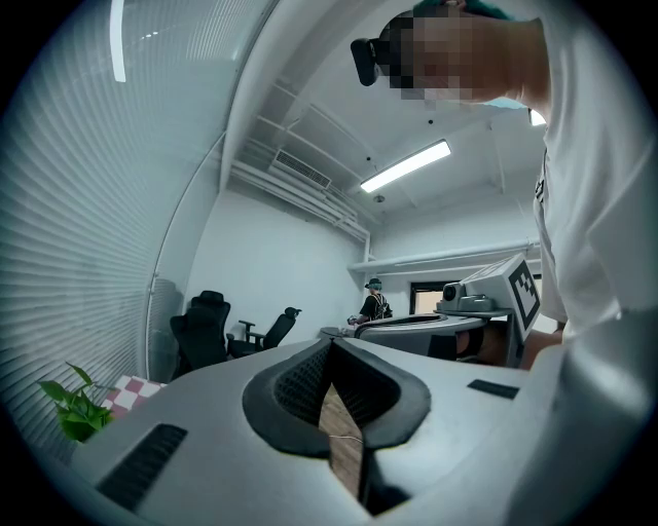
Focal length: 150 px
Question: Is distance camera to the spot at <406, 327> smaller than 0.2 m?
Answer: yes

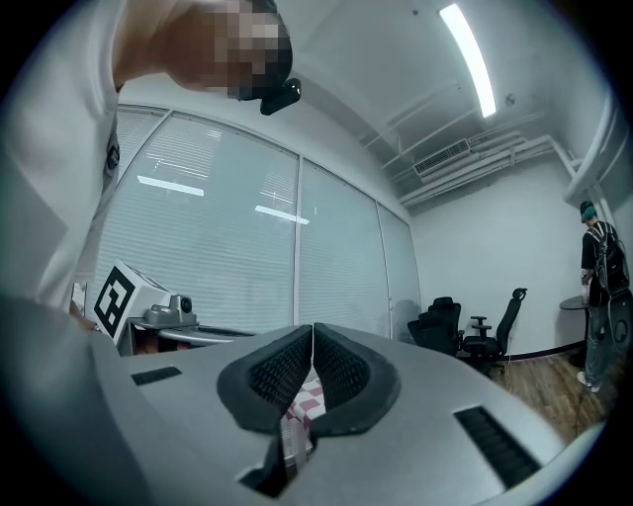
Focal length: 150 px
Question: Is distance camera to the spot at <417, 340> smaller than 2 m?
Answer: yes

